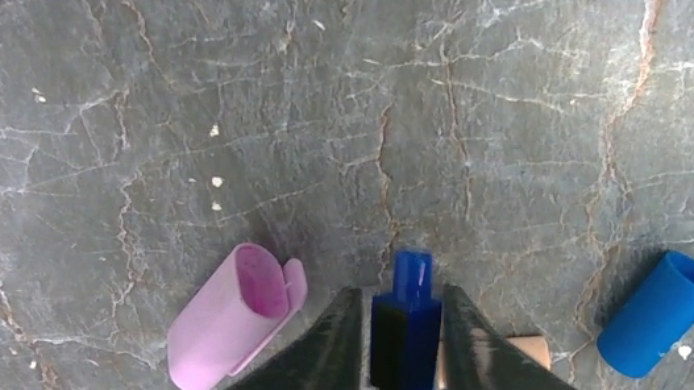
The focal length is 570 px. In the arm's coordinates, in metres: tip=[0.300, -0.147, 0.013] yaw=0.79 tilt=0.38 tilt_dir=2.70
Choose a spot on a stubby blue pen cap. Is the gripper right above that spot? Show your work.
Stubby blue pen cap: pixel (677, 293)
Where the gripper would land: (401, 296)
Error right in the image ≈ 0.065 m
Error up in the image ≈ 0.011 m
Image right, in the arm's axes = (cos(yaw), sin(yaw)) = (cos(0.79), sin(0.79)) = (0.704, 0.710)
Image up, in the arm's axes = (-sin(yaw), cos(yaw)) = (-0.710, 0.704)
Move = error right × image right + error up × image up = 0.065 × (0.704, 0.710) + 0.011 × (-0.710, 0.704) = (0.038, 0.054) m
New position = tip + move = (0.300, -0.147) + (0.038, 0.054) = (0.338, -0.093) m
Length of the move = √(0.038² + 0.054²) = 0.066 m
Lined up (within 0.02 m)? 0.066 ≥ 0.02, so no
